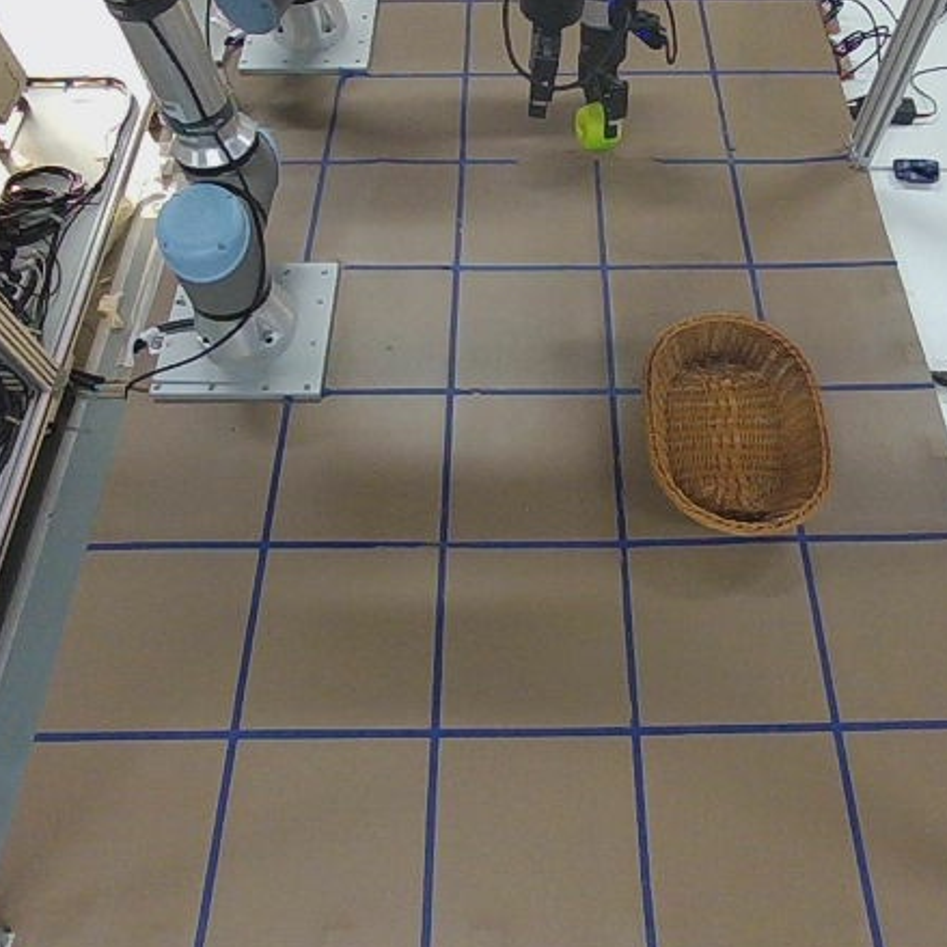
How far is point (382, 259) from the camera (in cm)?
131.1
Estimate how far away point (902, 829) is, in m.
0.890
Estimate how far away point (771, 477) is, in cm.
109.4
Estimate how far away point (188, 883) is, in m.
0.870
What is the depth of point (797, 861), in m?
0.877
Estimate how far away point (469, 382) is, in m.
1.190
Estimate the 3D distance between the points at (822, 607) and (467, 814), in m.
0.507
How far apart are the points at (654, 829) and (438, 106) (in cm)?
126.0
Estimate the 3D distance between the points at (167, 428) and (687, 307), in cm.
80.6
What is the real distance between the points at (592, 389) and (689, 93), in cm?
69.5
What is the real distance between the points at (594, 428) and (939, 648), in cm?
52.3
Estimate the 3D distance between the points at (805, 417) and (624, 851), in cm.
59.5
